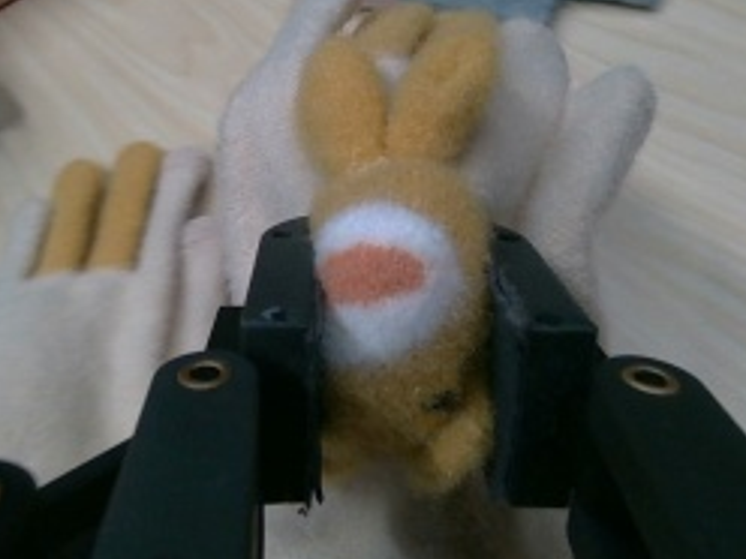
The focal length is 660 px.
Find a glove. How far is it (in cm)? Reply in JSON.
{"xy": [106, 293], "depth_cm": 21.7}
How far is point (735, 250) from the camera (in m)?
0.196
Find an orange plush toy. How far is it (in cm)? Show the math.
Position in the image: (401, 229)
Opposite edges: (314, 246), (486, 248)
Size in pixels = sqrt((486 - 314)**2 + (248 - 246)**2) = 172 px
Physical size ~ 2.3 cm
Distance from the camera = focal length * physical size / size in pixels = 660 * 2.3 / 172 = 8.8 cm
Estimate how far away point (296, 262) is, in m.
0.087
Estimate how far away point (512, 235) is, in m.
0.097
